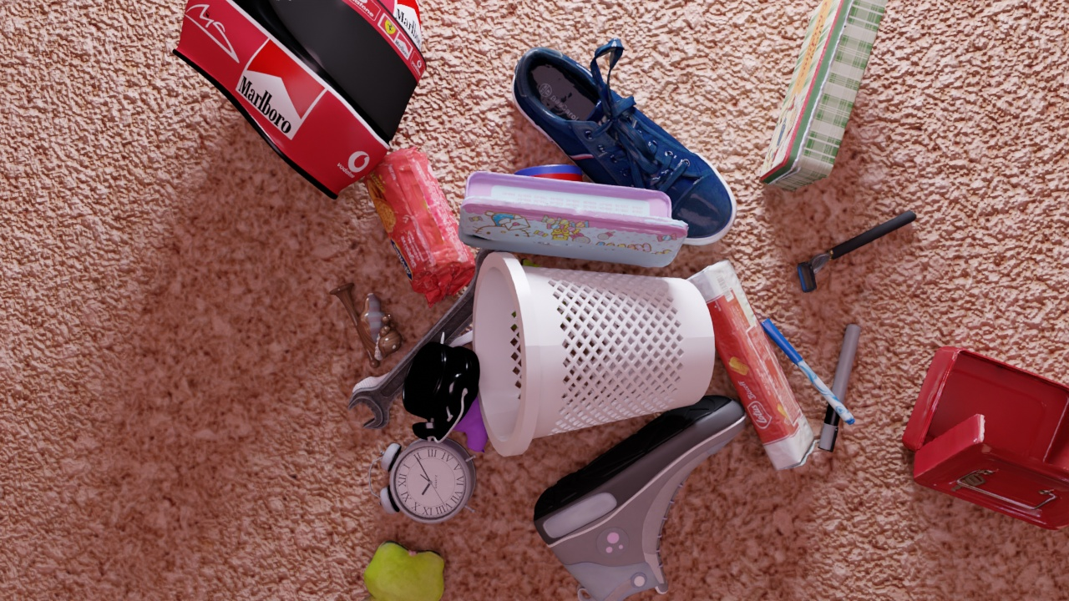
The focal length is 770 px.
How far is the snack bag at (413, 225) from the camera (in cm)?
84.2
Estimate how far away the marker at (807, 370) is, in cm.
83.0
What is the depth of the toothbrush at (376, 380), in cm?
87.2
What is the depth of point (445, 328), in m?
0.838
